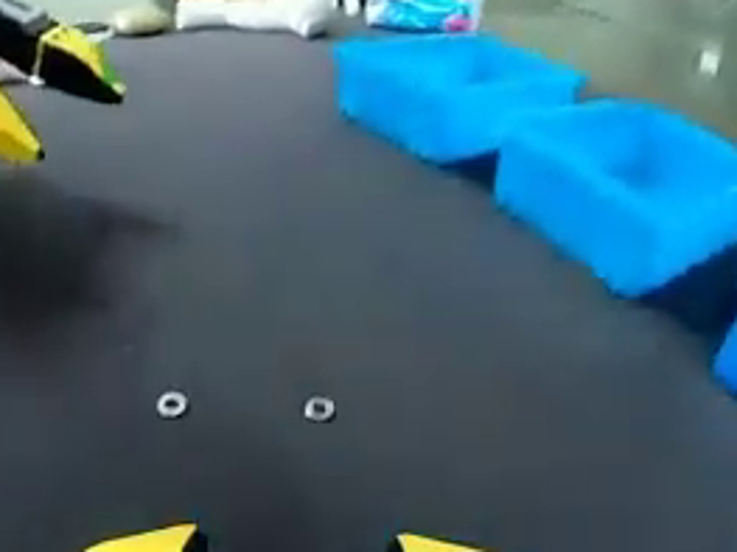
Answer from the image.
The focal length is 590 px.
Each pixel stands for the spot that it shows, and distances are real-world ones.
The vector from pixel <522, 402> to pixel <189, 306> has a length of 14 centimetres.
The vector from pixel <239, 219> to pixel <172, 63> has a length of 30 centimetres.
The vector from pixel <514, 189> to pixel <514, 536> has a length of 20 centimetres.
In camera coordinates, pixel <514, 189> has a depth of 32 centimetres.
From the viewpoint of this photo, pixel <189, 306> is 23 centimetres away.
